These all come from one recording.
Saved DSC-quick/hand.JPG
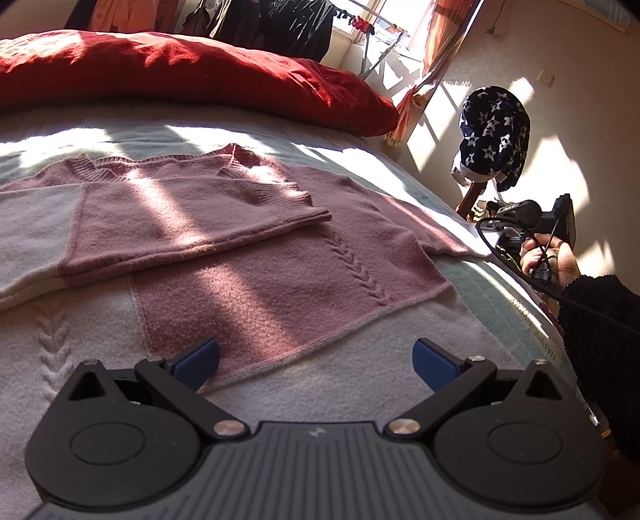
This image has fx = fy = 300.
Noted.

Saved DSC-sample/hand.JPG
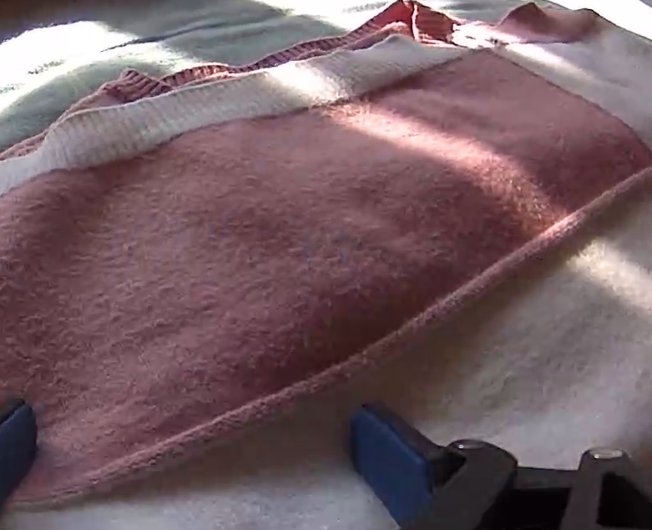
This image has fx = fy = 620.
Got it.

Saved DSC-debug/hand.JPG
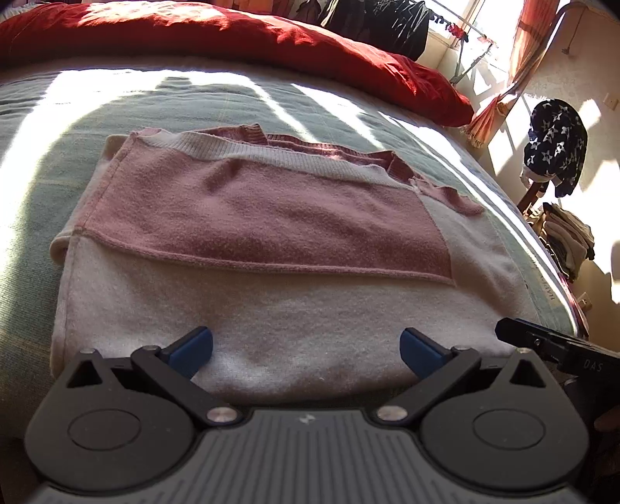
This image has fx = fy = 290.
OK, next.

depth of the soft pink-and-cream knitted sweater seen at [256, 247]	18 cm
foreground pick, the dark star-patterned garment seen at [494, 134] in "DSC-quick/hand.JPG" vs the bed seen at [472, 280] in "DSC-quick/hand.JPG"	the bed
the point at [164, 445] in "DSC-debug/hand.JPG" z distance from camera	5 cm
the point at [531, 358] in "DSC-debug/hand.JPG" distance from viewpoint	7 cm
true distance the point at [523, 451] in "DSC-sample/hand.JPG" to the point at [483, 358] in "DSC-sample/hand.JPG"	3 cm
